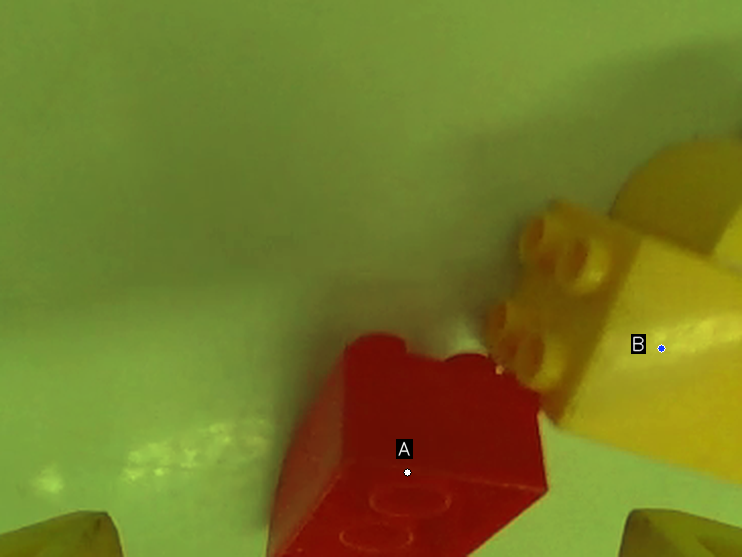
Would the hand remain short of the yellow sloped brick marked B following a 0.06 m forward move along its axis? no
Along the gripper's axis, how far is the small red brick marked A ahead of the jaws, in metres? 0.02 m
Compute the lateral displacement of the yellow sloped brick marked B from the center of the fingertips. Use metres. right: 0.04 m
